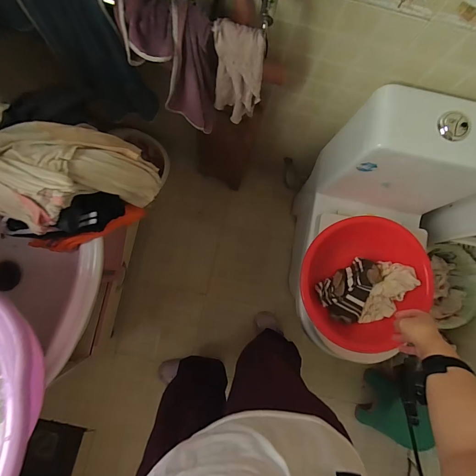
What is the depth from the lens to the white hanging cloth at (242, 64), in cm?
63.4
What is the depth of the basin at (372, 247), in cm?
86.7
